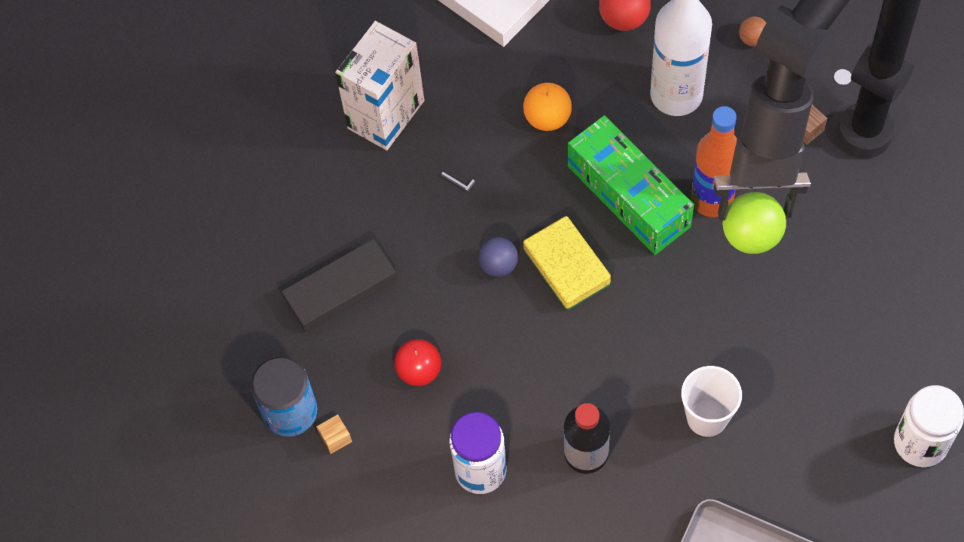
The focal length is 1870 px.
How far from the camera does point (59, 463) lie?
2503mm

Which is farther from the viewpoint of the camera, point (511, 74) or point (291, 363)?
point (511, 74)

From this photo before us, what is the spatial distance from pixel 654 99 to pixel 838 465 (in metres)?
0.593

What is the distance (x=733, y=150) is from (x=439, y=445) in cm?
55.1

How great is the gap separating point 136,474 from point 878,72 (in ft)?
3.665

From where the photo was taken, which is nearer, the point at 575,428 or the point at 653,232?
the point at 575,428

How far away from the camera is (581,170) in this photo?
103.27 inches

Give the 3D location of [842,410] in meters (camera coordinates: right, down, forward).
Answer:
(0.479, 0.186, 2.487)

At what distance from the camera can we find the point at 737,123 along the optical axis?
267.7 cm

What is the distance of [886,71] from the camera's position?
2.454 m

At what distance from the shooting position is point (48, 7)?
2.811 metres

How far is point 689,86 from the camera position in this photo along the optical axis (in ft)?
8.583

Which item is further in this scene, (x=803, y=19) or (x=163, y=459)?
(x=163, y=459)

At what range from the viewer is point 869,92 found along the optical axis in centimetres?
251.6

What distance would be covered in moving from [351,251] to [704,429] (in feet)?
1.788

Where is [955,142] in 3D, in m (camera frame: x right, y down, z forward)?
(0.670, -0.182, 2.649)

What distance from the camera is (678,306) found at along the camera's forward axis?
2.560 metres
